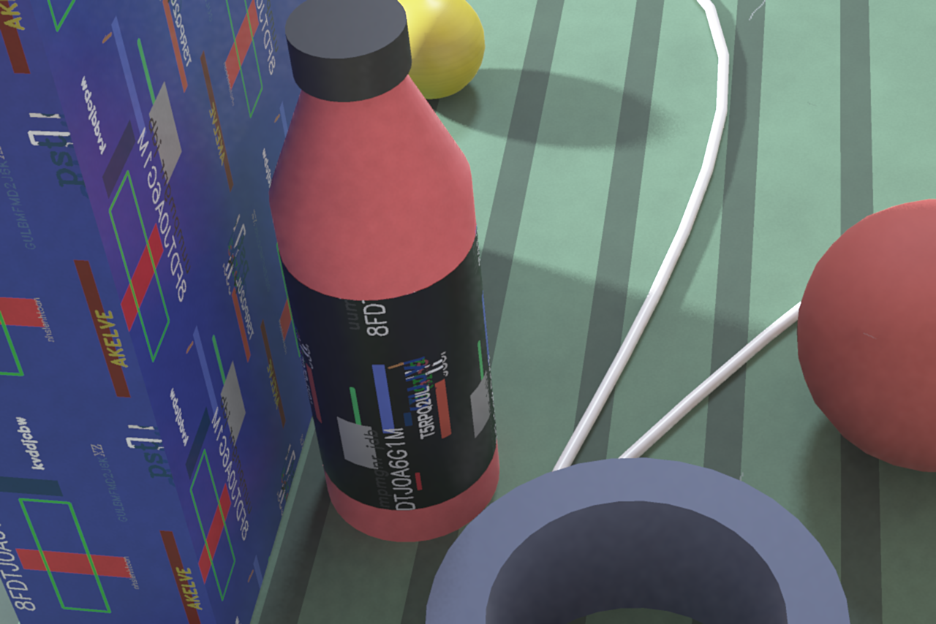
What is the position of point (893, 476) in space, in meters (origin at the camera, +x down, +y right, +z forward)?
(0.050, 0.129, 0.520)

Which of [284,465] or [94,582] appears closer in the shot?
[94,582]

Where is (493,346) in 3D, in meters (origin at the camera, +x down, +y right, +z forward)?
(0.012, 0.008, 0.573)

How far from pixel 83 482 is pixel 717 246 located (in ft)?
0.85

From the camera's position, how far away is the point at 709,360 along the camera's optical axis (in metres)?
0.56

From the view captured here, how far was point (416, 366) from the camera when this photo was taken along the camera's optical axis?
0.47m

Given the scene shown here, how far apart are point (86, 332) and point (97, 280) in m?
0.02

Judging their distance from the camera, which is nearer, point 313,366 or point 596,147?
point 313,366

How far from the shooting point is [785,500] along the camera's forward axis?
517mm

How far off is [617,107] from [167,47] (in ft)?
0.95

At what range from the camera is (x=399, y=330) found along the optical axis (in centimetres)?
45.5

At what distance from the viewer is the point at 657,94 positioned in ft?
2.19

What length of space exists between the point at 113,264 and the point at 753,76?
0.36m

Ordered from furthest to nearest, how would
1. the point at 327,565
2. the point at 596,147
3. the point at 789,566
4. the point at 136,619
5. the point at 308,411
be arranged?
the point at 596,147, the point at 308,411, the point at 327,565, the point at 136,619, the point at 789,566

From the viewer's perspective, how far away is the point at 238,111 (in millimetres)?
460

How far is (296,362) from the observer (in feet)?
1.75

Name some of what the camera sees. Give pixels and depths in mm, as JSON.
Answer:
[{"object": "ball", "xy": [443, 45], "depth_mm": 645}]

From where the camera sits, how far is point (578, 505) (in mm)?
460
